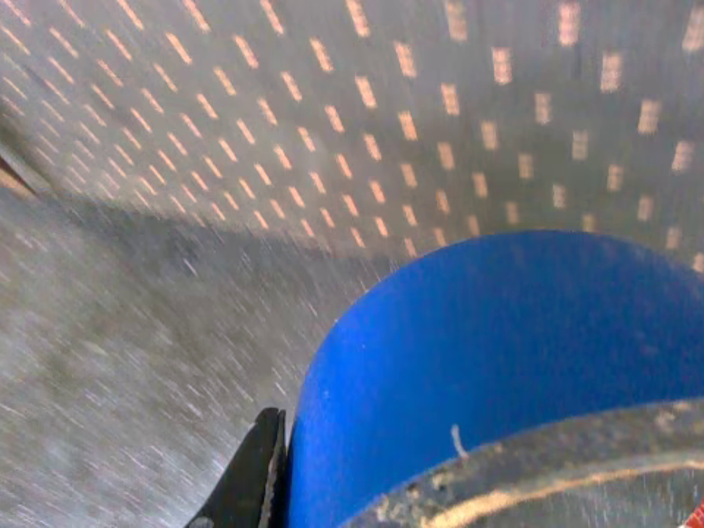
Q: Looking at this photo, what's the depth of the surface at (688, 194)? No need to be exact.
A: 6 inches
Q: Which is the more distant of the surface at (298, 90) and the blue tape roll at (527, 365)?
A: The surface at (298, 90)
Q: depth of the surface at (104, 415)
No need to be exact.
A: 9 inches
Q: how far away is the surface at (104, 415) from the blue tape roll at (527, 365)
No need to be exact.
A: 9 inches
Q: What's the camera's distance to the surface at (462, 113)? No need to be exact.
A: 6 inches
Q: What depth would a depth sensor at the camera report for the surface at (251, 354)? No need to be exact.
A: 9 inches
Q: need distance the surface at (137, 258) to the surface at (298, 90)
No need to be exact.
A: 6 inches
